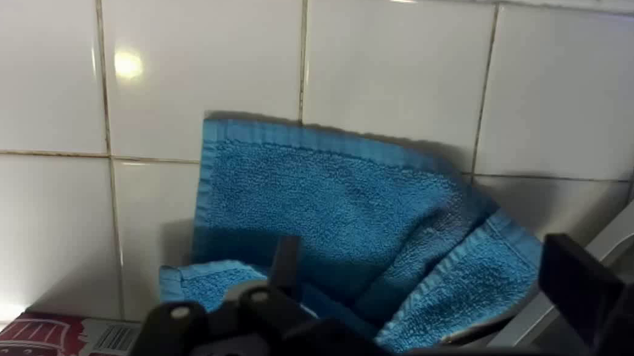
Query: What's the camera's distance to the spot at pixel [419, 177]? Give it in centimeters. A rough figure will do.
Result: approx. 27 cm
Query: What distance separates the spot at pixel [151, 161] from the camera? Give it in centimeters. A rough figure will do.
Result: approx. 27 cm
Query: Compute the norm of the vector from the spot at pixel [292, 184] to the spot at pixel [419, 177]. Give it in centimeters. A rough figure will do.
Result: approx. 8 cm
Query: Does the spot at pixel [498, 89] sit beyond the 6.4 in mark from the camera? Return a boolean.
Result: true
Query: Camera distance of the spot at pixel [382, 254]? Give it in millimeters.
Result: approx. 289 mm
